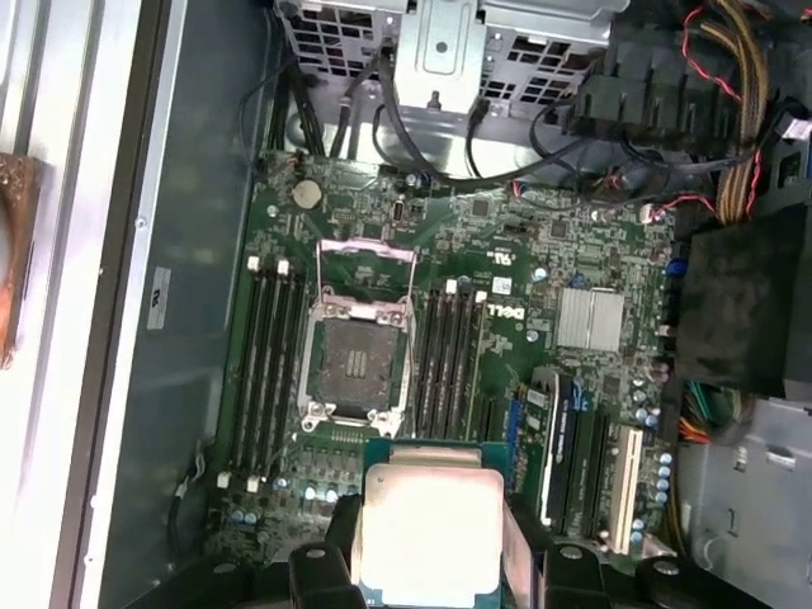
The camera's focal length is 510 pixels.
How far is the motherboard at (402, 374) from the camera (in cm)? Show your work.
Physical size ≈ 30.9 cm
Endpoints: (229, 352), (660, 407)
Size in the image = √((660 − 229)² + (407 − 352)²) = 434 px
Depth = focal length × physical size / size in the image = 510 × 30.9 / 434 = 36.3 cm
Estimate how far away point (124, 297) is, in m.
0.204
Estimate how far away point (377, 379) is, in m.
0.354
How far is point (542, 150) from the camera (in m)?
0.349
